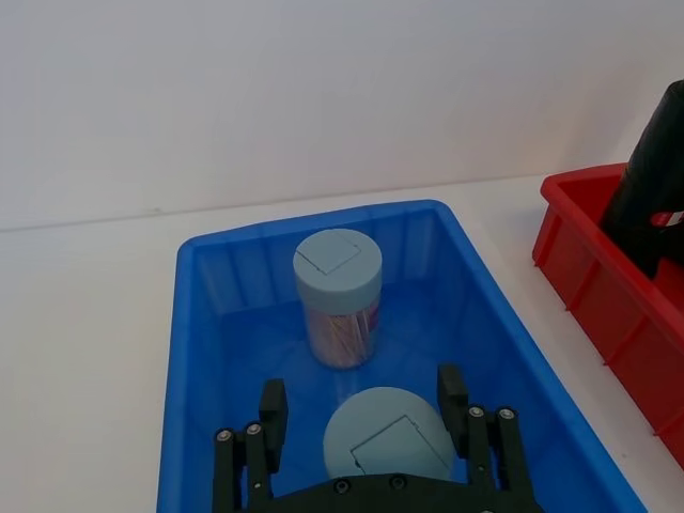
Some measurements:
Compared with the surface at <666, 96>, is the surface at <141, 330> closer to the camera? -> no
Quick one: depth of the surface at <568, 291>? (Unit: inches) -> roughly 11.9 in
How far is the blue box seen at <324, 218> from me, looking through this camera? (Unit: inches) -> roughly 10.5 in
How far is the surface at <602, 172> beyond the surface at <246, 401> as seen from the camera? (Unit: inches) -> roughly 2.4 in
